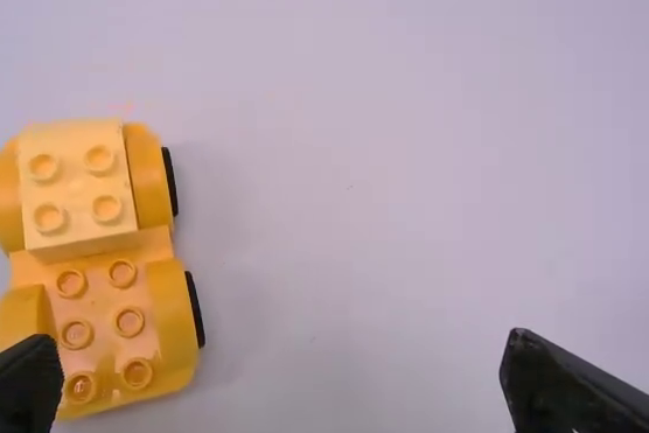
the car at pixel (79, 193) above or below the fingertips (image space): above
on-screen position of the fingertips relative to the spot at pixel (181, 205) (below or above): below
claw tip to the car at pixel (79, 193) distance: 0.080 meters
